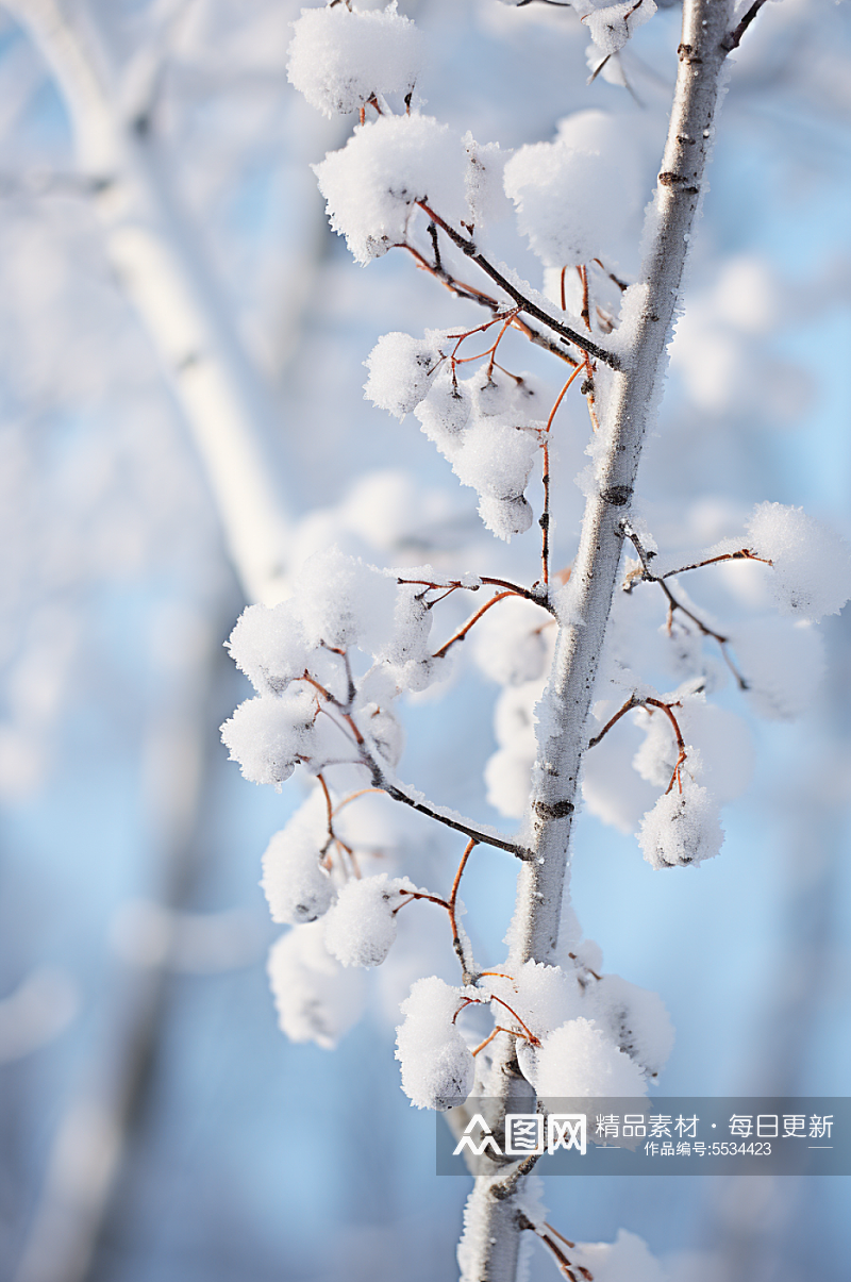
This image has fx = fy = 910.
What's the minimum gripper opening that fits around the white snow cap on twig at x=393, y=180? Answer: 2.3cm
